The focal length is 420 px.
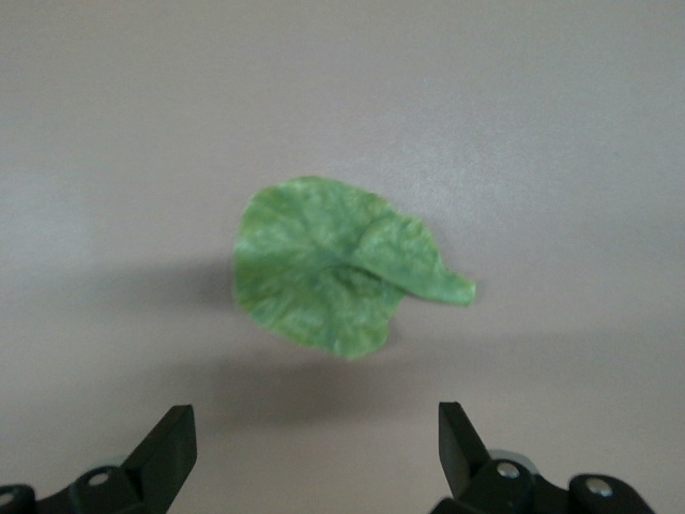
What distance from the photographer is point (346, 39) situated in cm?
25.0

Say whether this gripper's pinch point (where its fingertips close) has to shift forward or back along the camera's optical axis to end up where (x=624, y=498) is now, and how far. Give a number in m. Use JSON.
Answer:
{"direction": "back", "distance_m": 0.072}

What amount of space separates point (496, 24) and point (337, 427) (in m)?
0.269

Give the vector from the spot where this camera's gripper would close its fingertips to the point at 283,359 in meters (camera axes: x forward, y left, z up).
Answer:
(0.099, 0.028, -0.004)

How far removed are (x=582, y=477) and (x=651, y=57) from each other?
0.862 feet

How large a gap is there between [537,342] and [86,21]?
0.342 metres

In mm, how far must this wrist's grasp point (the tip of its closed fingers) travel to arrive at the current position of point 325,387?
102

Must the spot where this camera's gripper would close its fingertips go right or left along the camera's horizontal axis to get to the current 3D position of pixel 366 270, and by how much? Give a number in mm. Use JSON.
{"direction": "right", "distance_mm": 24}

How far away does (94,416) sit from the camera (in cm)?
26.5

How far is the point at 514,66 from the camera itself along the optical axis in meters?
0.250

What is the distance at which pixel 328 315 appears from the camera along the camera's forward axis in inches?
10.21

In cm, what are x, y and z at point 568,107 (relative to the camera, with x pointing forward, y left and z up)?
(25.1, -13.7, 9.2)

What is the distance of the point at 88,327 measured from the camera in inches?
10.30

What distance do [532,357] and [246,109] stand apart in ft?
0.774

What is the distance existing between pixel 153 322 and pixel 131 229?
0.060 metres

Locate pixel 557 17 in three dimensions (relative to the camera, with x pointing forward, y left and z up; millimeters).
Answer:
(248, -128, 146)

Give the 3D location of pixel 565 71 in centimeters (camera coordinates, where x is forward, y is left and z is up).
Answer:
(25.0, -13.4, 11.4)

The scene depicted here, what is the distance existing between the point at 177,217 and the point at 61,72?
113 millimetres

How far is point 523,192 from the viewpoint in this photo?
255 mm

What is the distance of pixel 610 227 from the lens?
0.839ft

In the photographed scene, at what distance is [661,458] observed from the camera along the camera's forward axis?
26.5 centimetres

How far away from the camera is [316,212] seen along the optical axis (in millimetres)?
255
